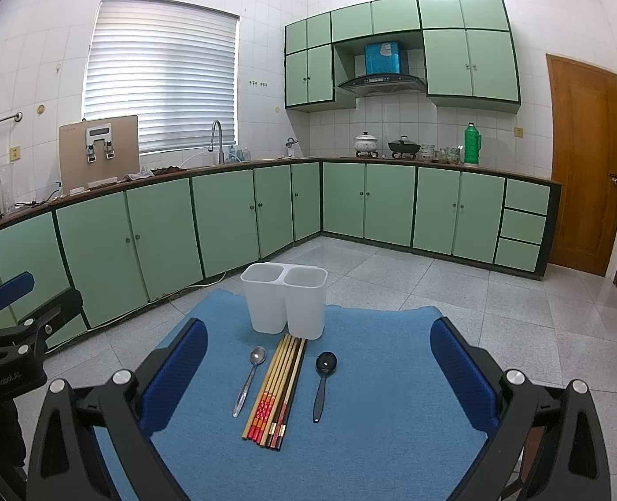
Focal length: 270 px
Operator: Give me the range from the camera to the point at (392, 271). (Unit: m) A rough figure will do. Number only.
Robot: 1.9
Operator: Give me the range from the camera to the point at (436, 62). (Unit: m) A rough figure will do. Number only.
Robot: 1.6
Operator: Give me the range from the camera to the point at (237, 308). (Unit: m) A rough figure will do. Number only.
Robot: 0.6
